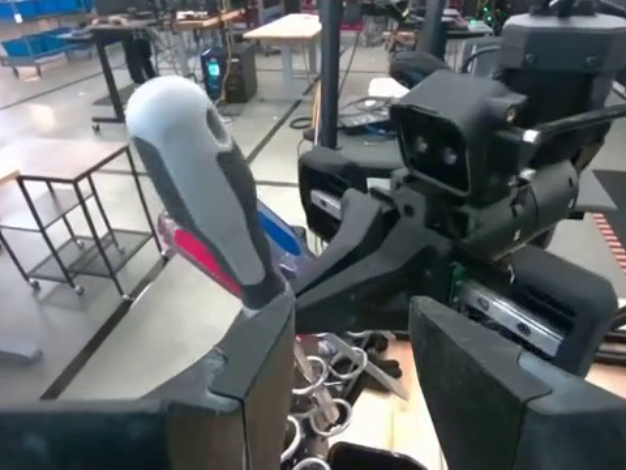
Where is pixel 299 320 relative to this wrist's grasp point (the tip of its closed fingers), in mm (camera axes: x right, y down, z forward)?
(-17, 17, 72)

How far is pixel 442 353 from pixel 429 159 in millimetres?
141

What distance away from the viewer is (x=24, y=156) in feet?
6.515

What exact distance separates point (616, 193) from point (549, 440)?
3.538 meters

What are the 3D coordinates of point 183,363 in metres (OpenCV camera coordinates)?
(-0.563, 0.559, 1.826)

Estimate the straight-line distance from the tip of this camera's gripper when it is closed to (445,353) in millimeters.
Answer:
31

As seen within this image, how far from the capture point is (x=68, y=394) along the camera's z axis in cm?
170.9

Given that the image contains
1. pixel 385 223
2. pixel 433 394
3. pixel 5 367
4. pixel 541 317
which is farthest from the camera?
pixel 5 367

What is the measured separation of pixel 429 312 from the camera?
93mm

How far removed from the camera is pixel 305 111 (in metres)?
4.505

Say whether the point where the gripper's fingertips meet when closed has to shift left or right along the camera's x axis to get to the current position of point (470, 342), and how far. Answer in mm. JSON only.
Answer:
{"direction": "right", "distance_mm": 18}

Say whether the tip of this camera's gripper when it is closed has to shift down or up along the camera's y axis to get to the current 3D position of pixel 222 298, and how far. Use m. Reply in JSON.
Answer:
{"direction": "down", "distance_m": 0.304}

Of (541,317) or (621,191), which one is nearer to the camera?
(541,317)

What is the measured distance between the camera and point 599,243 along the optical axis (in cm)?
242.4

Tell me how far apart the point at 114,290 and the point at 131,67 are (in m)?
3.260

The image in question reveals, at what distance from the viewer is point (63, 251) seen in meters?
2.352

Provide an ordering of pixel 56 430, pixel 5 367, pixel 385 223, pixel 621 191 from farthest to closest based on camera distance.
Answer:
1. pixel 621 191
2. pixel 5 367
3. pixel 385 223
4. pixel 56 430

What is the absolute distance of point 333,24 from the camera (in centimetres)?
102.6

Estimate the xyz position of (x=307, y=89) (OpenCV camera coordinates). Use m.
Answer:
(-0.069, -1.747, 5.091)

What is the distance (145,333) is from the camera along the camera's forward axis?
1976 mm

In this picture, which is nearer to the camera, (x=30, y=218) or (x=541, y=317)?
(x=541, y=317)

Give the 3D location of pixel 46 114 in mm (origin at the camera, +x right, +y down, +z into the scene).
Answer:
(-2844, -1286, 4492)

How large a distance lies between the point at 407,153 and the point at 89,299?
2325 millimetres

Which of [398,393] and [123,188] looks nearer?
[398,393]

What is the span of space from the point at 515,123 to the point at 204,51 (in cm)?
500.5

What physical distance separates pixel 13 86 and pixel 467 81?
668.0 centimetres

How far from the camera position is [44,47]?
5401 mm
